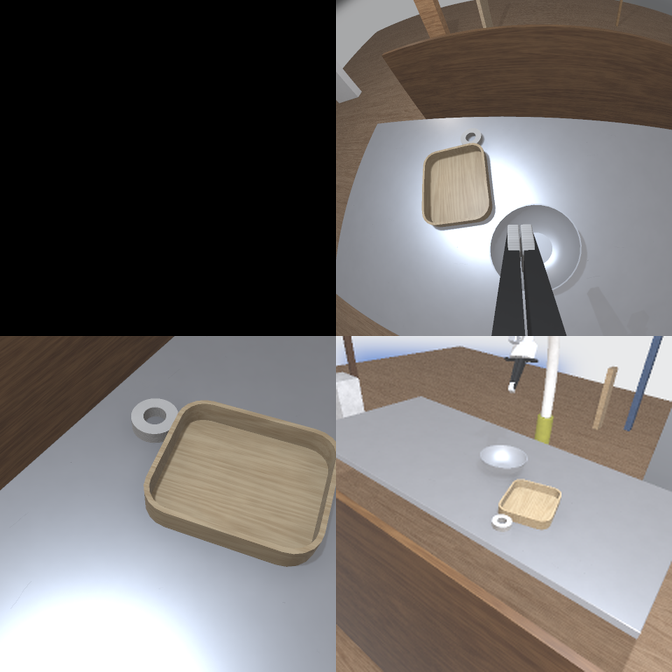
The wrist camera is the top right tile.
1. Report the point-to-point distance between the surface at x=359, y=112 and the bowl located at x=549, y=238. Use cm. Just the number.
276.0
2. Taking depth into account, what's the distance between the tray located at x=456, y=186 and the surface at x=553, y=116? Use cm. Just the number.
65.8
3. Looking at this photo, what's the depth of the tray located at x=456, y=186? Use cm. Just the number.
53.4
